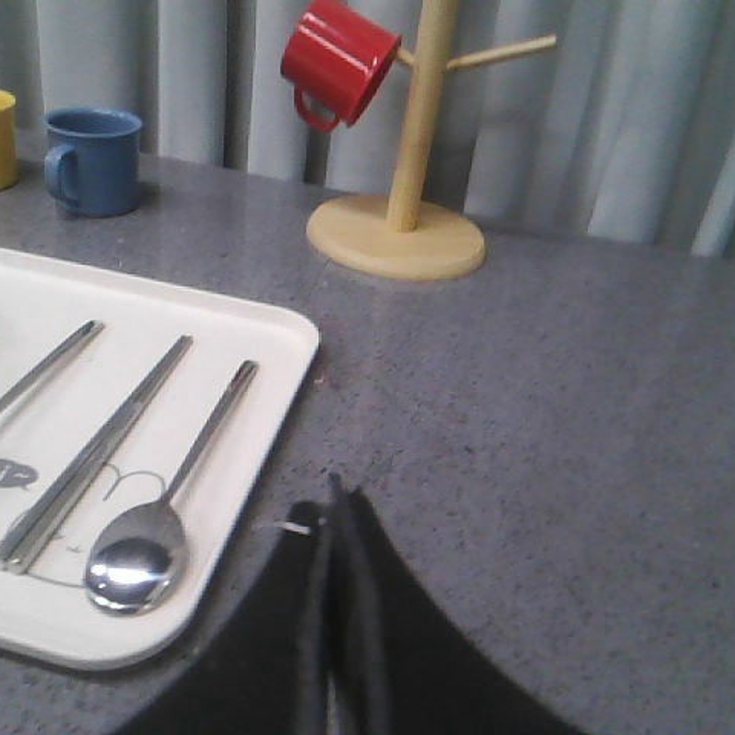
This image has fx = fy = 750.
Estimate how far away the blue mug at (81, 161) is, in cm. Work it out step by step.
True span ≈ 7.0 cm
Edge pixels: (45, 160), (136, 163)
Span in pixels = √((136 - 45)² + (163 - 160)²) = 91 px
Distance = focal length × true span / span in pixels = 750 × 7.0 / 91 = 57.7 cm
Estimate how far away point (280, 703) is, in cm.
6.5
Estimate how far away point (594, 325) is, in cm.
53.7
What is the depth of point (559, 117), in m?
0.657
